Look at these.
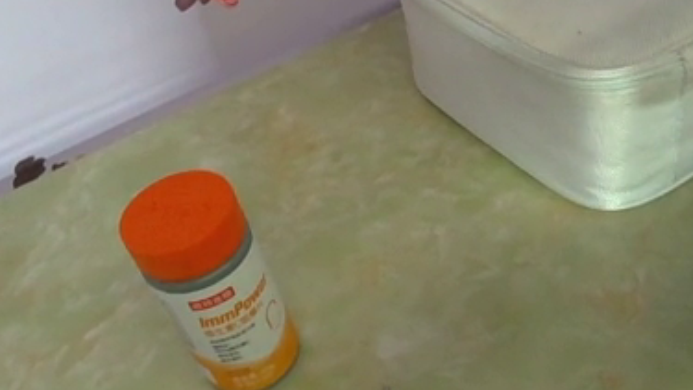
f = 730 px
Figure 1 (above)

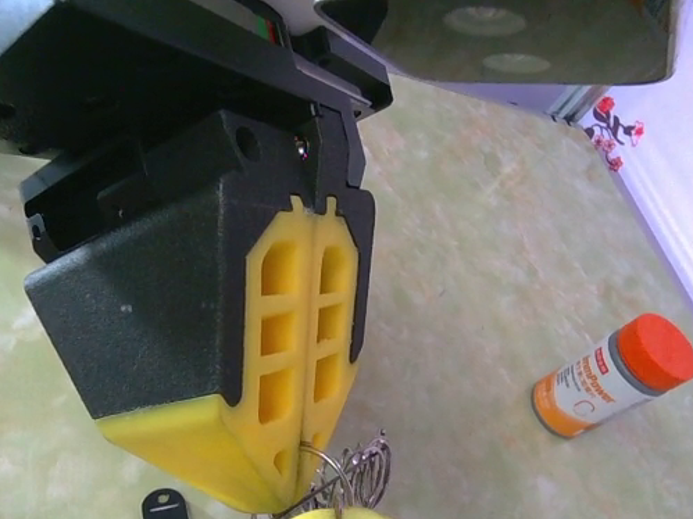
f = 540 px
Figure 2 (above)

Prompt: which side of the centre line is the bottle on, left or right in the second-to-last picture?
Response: Left.

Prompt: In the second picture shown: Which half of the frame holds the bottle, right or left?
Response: Right.

